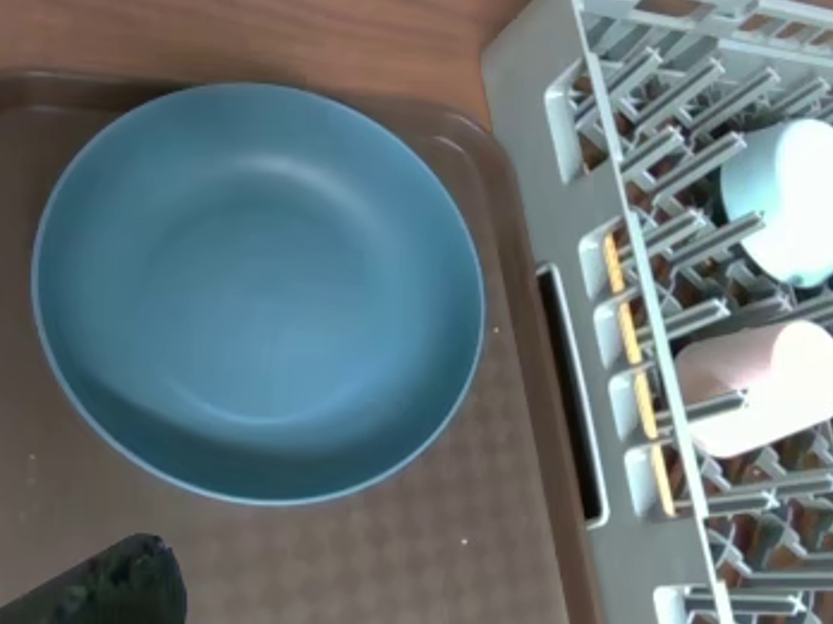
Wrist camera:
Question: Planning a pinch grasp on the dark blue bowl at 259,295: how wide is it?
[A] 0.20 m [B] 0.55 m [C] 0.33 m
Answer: [A]

